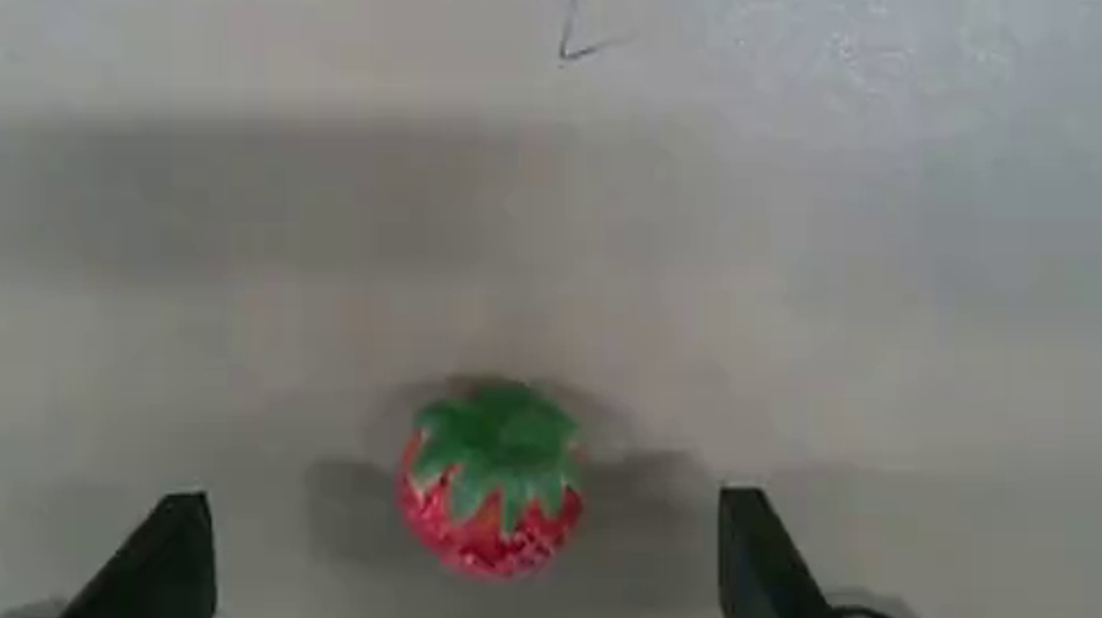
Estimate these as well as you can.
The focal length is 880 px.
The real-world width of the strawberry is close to 1.3 inches.
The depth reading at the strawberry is 5.8 inches.
